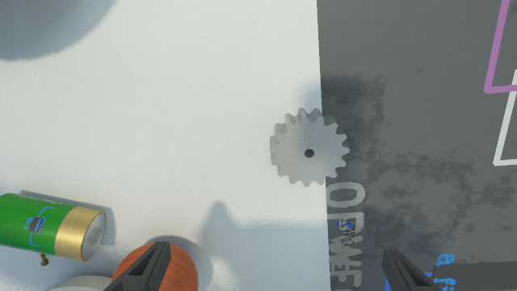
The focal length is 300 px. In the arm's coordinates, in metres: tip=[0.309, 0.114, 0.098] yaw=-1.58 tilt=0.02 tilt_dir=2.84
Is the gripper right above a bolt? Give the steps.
Bolt: pixel (44, 259)
Where the gripper would land: (273, 173)
Error right in the picture: about -0.173 m
Error up in the picture: about -0.081 m
Picture right, in the arm's axes = (cos(yaw), sin(yaw)) = (cos(-1.58), sin(-1.58)) = (-0.009, -1.000)
Picture up, in the arm's axes = (-sin(yaw), cos(yaw)) = (1.000, -0.009)
Move = error right * picture right + error up * picture up = -0.173 * (-0.009, -1.000) + (-0.081) * (1.000, -0.009) = (-0.079, 0.174) m
Target = tip + move = (0.309, 0.114) + (-0.079, 0.174) = (0.230, 0.288) m
Length of the move = sqrt((-0.079)^2 + 0.174^2) = 0.191 m
Lined up (within 0.02 m)? 0.191 >= 0.02, so no
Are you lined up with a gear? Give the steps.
Gear: pixel (304, 139)
Where the gripper would land: (273, 173)
Error right in the picture: about 0.015 m
Error up in the picture: about 0.032 m
Picture right, in the arm's axes = (cos(yaw), sin(yaw)) = (cos(-1.58), sin(-1.58)) = (-0.009, -1.000)
Picture up, in the arm's axes = (-sin(yaw), cos(yaw)) = (1.000, -0.009)
Move = error right * picture right + error up * picture up = 0.015 * (-0.009, -1.000) + 0.032 * (1.000, -0.009) = (0.032, -0.015) m
Target = tip + move = (0.309, 0.114) + (0.032, -0.015) = (0.341, 0.099) m
Length of the move = sqrt(0.032^2 + (-0.015)^2) = 0.035 m
Lined up (within 0.02 m)? 0.035 >= 0.02, so no
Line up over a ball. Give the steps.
Ball: pixel (175, 273)
Where the gripper would land: (273, 173)
Error right in the picture: about -0.060 m
Error up in the picture: about -0.053 m
Picture right, in the arm's axes = (cos(yaw), sin(yaw)) = (cos(-1.58), sin(-1.58)) = (-0.009, -1.000)
Picture up, in the arm's axes = (-sin(yaw), cos(yaw)) = (1.000, -0.009)
Move = error right * picture right + error up * picture up = -0.060 * (-0.009, -1.000) + (-0.053) * (1.000, -0.009) = (-0.052, 0.060) m
Target = tip + move = (0.309, 0.114) + (-0.052, 0.060) = (0.257, 0.174) m
Length of the move = sqrt((-0.052)^2 + 0.060^2) = 0.079 m
Lined up already (within 0.02 m)? 0.079 >= 0.02, so no
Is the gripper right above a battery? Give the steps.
Battery: pixel (50, 227)
Where the gripper would land: (273, 173)
Error right in the picture: about -0.137 m
Error up in the picture: about -0.027 m
Picture right, in the arm's axes = (cos(yaw), sin(yaw)) = (cos(-1.58), sin(-1.58)) = (-0.009, -1.000)
Picture up, in the arm's axes = (-sin(yaw), cos(yaw)) = (1.000, -0.009)
Move = error right * picture right + error up * picture up = -0.137 * (-0.009, -1.000) + (-0.027) * (1.000, -0.009) = (-0.026, 0.137) m
Target = tip + move = (0.309, 0.114) + (-0.026, 0.137) = (0.283, 0.251) m
Length of the move = sqrt((-0.026)^2 + 0.137^2) = 0.139 m
Lined up (within 0.02 m)? 0.139 >= 0.02, so no
